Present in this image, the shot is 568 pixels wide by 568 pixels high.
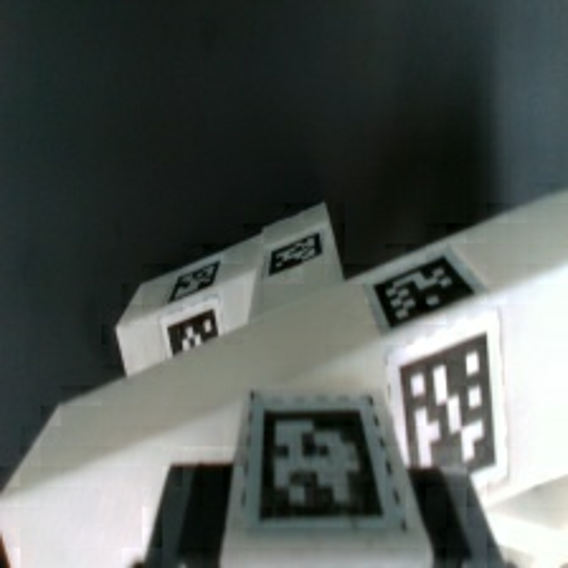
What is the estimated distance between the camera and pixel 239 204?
188mm

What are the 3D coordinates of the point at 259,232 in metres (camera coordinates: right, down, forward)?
(-0.013, -0.013, 0.190)

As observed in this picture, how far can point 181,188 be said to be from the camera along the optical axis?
187 millimetres

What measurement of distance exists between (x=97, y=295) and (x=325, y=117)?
4.71 inches

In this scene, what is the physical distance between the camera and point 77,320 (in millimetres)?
197

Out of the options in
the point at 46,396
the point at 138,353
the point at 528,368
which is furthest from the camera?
the point at 46,396

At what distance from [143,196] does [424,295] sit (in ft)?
0.44

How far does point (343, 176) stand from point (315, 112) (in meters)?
0.02

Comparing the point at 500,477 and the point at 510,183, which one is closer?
the point at 500,477

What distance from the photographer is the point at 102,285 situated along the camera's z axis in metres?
0.20

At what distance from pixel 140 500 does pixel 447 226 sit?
15.1 centimetres

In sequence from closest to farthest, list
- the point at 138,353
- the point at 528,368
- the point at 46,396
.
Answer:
the point at 528,368
the point at 138,353
the point at 46,396

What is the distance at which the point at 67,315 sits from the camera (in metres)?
0.20

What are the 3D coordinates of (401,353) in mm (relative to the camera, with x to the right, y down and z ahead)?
(27, 10, 95)

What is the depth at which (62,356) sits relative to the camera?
0.20 meters

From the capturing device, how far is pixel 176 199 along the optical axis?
0.616 ft

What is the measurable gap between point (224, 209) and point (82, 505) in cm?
10.4

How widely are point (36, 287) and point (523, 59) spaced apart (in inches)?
9.20

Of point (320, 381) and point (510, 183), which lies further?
point (510, 183)

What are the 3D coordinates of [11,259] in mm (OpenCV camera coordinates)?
(-133, -5, 193)

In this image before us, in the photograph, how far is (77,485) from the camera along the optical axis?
100 mm

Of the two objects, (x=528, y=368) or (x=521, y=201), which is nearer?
(x=528, y=368)

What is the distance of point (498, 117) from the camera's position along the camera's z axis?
0.596ft
